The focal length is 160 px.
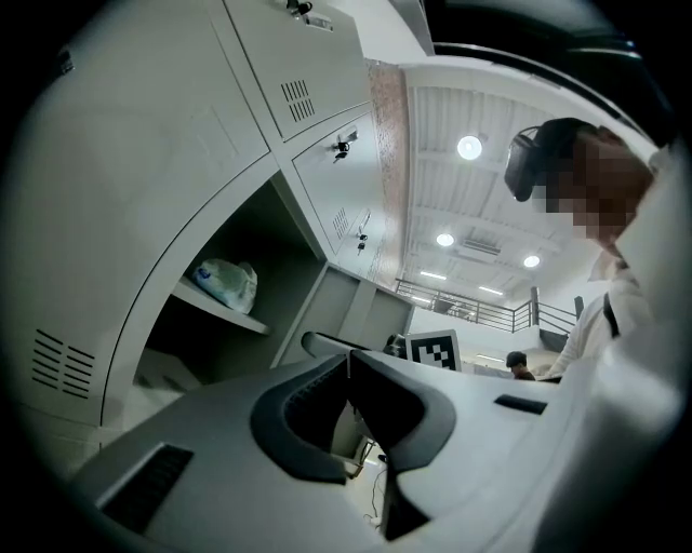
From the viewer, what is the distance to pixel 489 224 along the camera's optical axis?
3.381 metres

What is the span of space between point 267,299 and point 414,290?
541.0 centimetres

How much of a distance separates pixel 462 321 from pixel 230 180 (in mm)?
5779

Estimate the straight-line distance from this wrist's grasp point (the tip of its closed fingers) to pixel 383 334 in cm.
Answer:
29.9

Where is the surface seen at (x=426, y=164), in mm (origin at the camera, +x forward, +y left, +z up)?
(3081, -1791, 2520)

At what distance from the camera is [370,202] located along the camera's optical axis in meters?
0.587

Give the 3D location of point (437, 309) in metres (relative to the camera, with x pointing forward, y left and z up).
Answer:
(4.760, -2.853, -1.093)

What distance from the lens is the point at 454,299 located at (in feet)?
15.904

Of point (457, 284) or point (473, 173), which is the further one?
point (457, 284)

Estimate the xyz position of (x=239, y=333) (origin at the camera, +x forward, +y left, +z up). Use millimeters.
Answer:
(368, 282, -152)

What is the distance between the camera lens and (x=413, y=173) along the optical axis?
10.972 ft

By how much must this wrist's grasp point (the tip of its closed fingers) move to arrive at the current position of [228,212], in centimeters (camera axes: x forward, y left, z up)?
(5.8, 15.5, 13.1)

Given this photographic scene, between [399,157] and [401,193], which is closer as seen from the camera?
[399,157]

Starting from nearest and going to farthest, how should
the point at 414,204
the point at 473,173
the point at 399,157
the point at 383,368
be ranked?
1. the point at 383,368
2. the point at 399,157
3. the point at 473,173
4. the point at 414,204

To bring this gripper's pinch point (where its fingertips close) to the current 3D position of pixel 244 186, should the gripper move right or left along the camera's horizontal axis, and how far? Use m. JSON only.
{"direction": "left", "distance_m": 0.141}

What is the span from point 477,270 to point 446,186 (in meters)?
3.149

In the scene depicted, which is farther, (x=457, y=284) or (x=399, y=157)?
(x=457, y=284)

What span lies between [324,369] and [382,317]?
339 millimetres

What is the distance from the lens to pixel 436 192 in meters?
3.557

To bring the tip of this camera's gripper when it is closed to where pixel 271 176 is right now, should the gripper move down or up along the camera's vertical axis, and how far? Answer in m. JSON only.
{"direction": "up", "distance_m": 0.212}

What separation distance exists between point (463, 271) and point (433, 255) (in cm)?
129.5

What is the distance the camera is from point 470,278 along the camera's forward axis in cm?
505.1

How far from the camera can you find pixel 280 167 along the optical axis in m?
0.214

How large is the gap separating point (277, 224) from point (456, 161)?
409.4 cm

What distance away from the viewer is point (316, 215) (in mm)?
330

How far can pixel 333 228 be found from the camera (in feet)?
1.333

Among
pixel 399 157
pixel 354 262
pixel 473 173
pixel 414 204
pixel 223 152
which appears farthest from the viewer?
pixel 414 204
